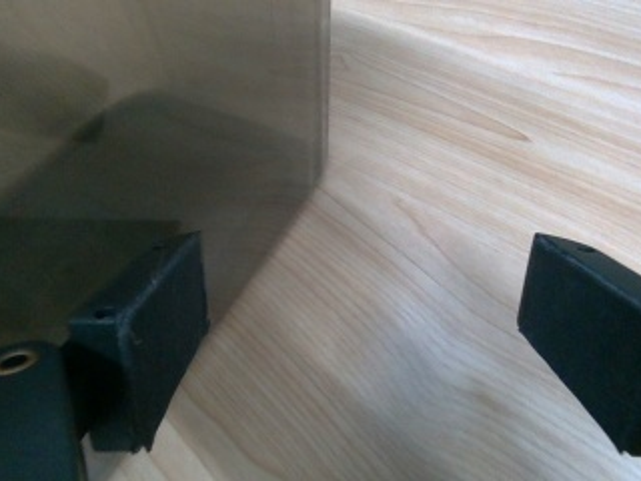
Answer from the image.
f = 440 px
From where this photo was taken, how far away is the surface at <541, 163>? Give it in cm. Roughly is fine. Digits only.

17

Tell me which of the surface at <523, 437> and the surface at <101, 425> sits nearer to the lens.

surface at <101, 425>

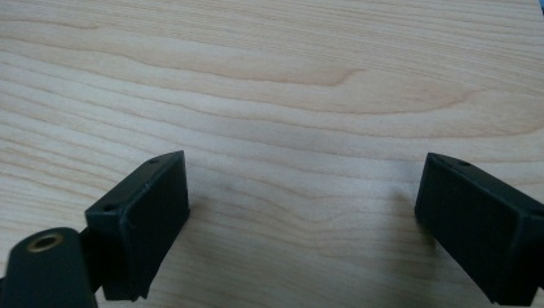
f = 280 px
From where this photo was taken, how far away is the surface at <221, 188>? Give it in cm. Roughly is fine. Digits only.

10

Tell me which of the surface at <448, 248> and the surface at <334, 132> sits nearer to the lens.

surface at <448, 248>

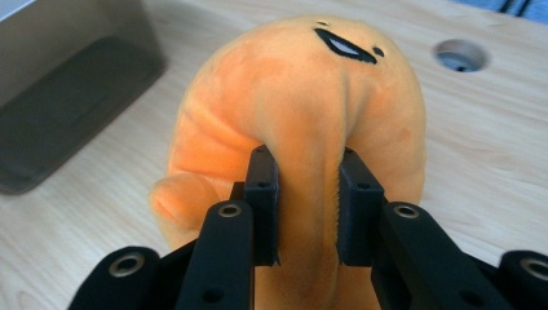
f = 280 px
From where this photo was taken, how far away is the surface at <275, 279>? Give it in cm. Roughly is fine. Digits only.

10

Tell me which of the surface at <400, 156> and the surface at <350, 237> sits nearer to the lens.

surface at <350, 237>

